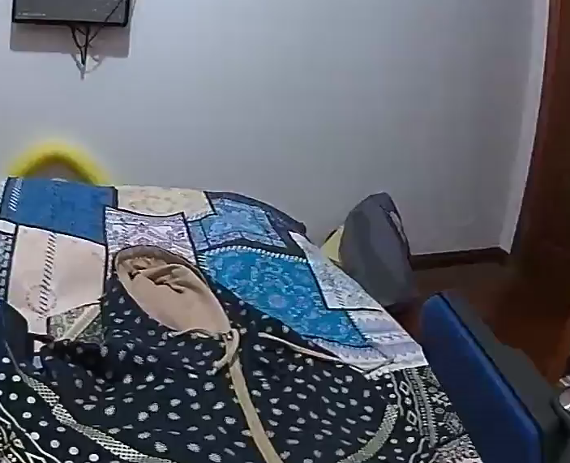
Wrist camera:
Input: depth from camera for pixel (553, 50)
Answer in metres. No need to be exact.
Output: 2.01 m.
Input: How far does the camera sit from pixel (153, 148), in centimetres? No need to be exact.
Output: 171 cm.
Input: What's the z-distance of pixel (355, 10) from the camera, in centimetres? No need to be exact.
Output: 177 cm.
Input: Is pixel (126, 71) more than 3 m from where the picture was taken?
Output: No.
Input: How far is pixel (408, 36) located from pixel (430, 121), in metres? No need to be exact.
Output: 0.38 m.
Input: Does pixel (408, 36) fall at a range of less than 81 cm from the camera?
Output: No.
